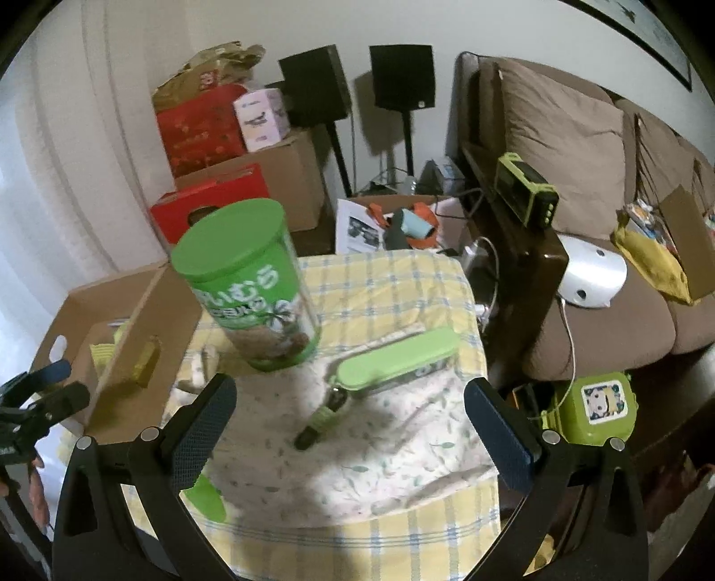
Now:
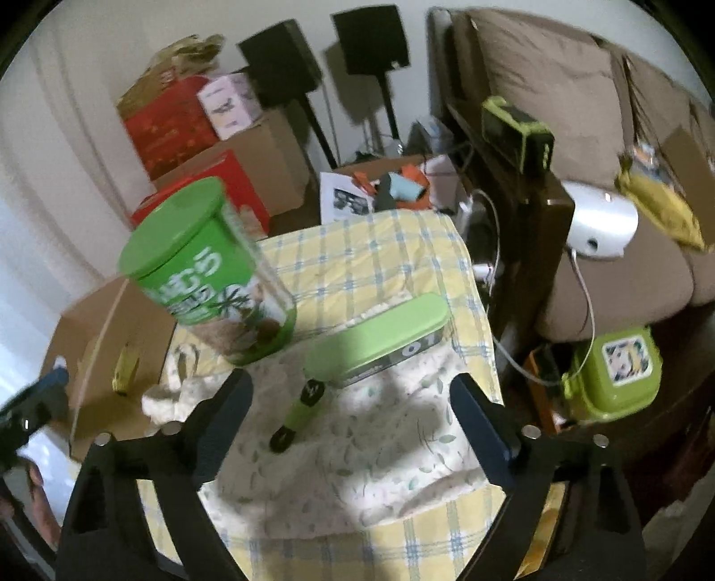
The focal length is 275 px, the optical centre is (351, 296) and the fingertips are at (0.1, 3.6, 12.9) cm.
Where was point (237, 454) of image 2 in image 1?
[263, 449]
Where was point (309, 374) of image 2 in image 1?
[337, 384]
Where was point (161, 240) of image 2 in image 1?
[228, 251]
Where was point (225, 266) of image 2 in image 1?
[280, 282]
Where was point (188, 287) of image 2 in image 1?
[245, 296]
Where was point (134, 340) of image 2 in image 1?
[159, 334]
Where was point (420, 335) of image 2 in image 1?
[431, 361]
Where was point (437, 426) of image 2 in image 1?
[440, 434]
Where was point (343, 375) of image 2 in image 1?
[365, 387]
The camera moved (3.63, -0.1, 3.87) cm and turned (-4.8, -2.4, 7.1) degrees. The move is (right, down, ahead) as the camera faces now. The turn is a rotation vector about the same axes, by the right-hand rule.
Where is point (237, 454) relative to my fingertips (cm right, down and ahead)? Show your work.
In image 1: (263, 449)
Lens distortion: too large to triangulate
Estimated depth ≈ 16.5 cm
Right of the camera ≈ -8.4 cm
Down from the camera ≈ 11.7 cm
Offset = (right, down, depth) - fingertips = (-8.4, 11.7, 16.5) - (0.1, 3.6, 12.9) = (-8.5, 8.1, 3.6) cm
Between the fingers? no
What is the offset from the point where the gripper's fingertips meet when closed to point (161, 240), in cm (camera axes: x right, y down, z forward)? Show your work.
In image 1: (228, 251)
Lens distortion: too large to triangulate
Estimated depth ≈ 14.1 cm
Right of the camera ≈ -11.9 cm
Down from the camera ≈ -3.5 cm
Offset = (right, down, depth) - fingertips = (-11.9, -3.5, 14.1) - (0.1, 3.6, 12.9) = (-12.0, -7.1, 1.2) cm
Between the fingers? no
